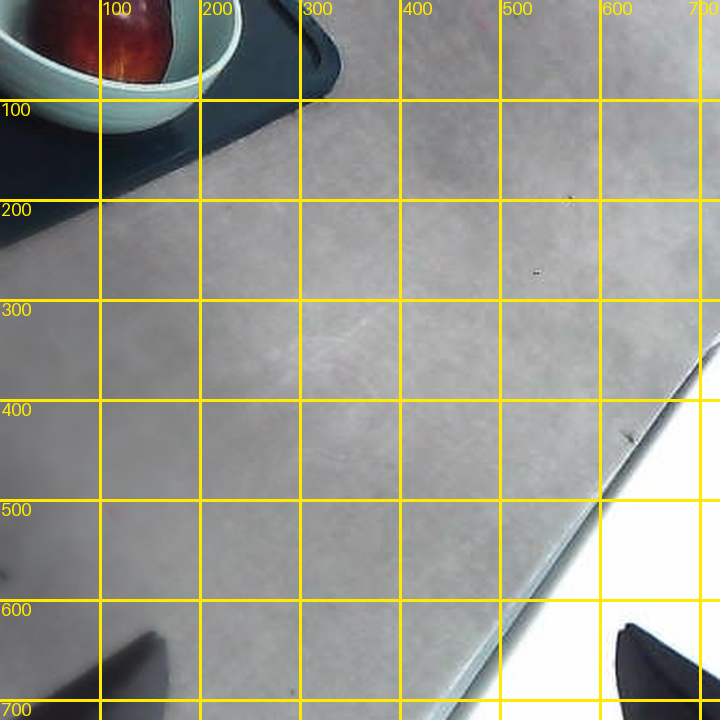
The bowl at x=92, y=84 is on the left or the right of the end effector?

left

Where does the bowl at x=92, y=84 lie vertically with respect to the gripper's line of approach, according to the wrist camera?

up: 0.088 metres

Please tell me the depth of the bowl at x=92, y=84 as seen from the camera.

approx. 0.330 metres

